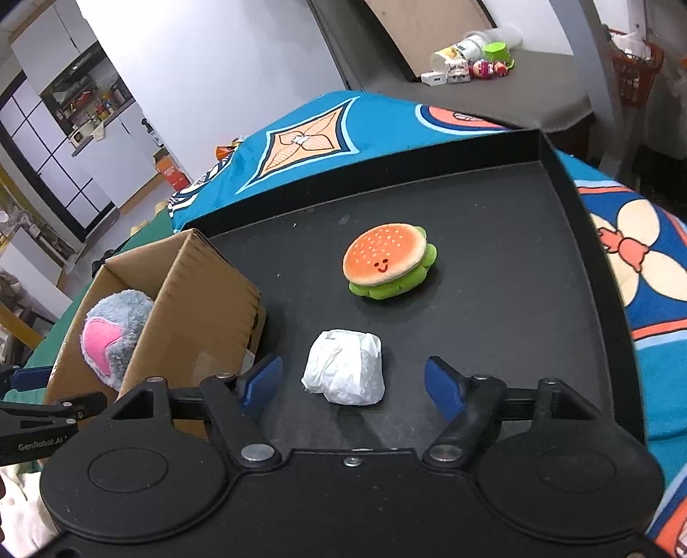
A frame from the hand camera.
Report the depth value at the blue patterned cloth located at [309, 142]. I need it in millimetres. Along the camera's viewing axis, the blue patterned cloth located at [309, 142] is 427 mm out.
Give me the range from the camera to the white crumpled wad located at [346, 367]. I need it in millimetres. The distance from the camera to the white crumpled wad located at [346, 367] comes out to 167 mm.
Compute the depth of the black tray located at [515, 301] in camera coordinates. I need it in millimetres. The photo places the black tray located at [515, 301] at a depth of 177 mm.
What's the range from the camera to the box located at [193, 301]? I need it in millimetres. The depth of the box located at [193, 301] is 171 mm.
Say how far the blue patterned cloth located at [309, 142] is from pixel [107, 220]. I need it in millimetres. Between the blue patterned cloth located at [309, 142] and pixel [107, 220], the distance is 2910 mm.
For this photo, is the jar located at [463, 50] or pixel [273, 366] closer to the camera? In the comparison between the jar located at [463, 50] and pixel [273, 366], the closer to the camera is pixel [273, 366].
From the camera's point of view, how much farther is the burger plush located at [389, 260] than pixel [177, 357]? I need it in millimetres. The extra depth of the burger plush located at [389, 260] over pixel [177, 357] is 38 mm.
